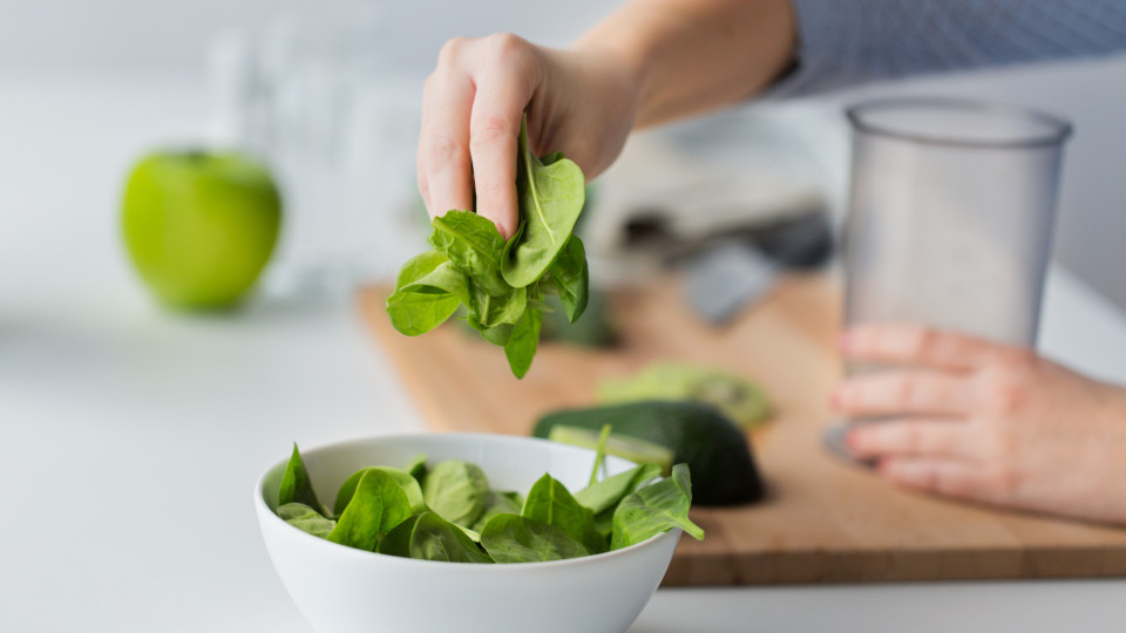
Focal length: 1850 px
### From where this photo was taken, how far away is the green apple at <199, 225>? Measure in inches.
The camera is separated from the green apple at <199, 225> by 35.1 inches.

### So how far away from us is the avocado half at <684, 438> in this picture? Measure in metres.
The depth of the avocado half at <684, 438> is 0.698 metres.

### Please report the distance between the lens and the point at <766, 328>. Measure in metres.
The distance from the camera to the point at <766, 328> is 0.943 metres.

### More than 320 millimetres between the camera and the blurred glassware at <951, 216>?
Yes

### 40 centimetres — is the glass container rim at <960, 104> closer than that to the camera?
No

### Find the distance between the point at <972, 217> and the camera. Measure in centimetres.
The depth of the point at <972, 217> is 74.8 centimetres.

